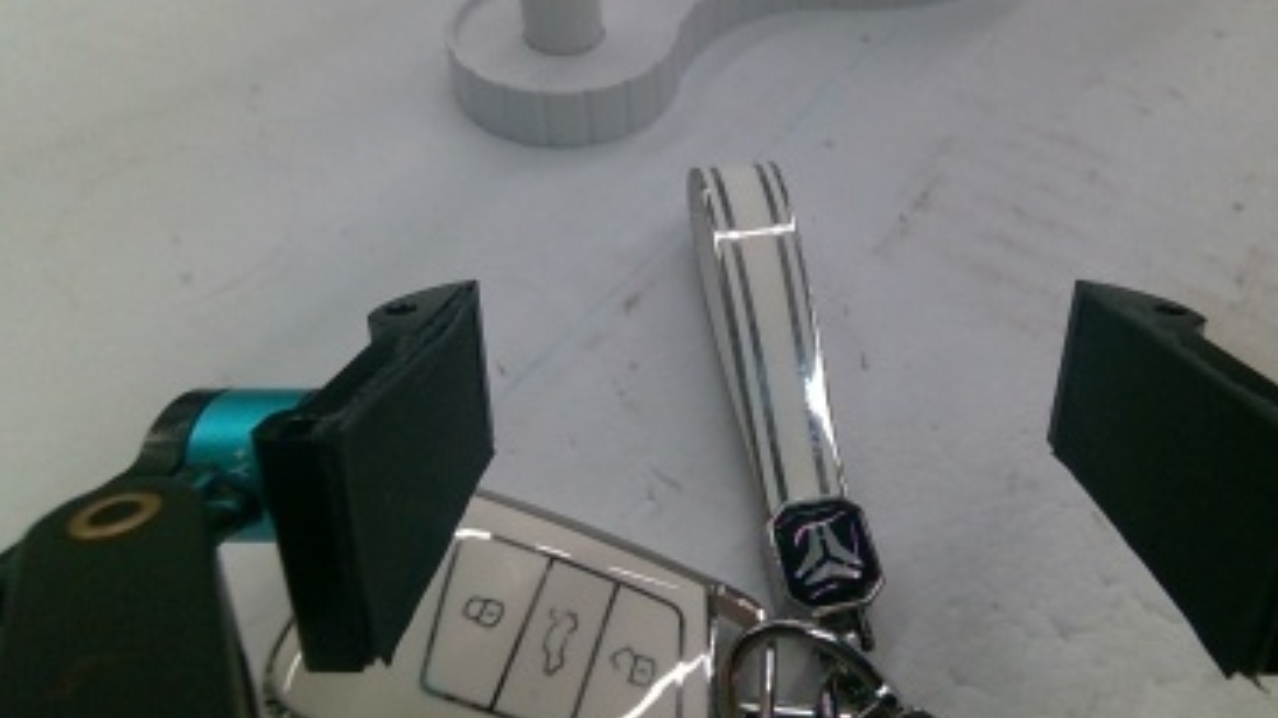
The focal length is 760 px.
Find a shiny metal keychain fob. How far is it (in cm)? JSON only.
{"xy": [831, 576], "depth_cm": 11.8}
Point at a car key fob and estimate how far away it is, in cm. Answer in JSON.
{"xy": [565, 639], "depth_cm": 10.1}
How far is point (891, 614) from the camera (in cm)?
12.2
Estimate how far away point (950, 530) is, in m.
0.13
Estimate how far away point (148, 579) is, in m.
0.06
